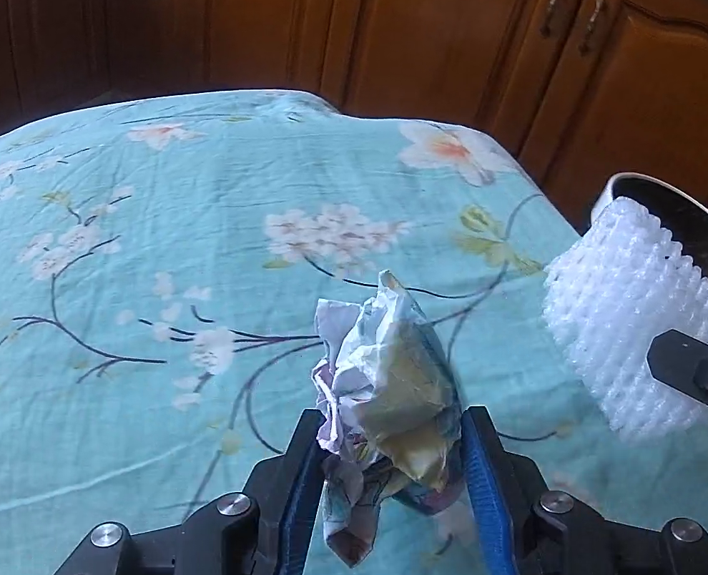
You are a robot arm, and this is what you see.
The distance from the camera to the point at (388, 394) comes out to 10.5 cm.
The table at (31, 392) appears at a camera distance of 16.0 cm.
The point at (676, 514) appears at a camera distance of 14.8 cm.
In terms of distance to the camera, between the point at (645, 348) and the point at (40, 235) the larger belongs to the point at (40, 235).
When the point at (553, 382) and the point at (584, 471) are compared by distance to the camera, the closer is the point at (584, 471).
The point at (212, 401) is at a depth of 17.4 cm.
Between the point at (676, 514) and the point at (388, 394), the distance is 17.2 cm.
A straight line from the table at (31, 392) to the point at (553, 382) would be 25.2 cm long.
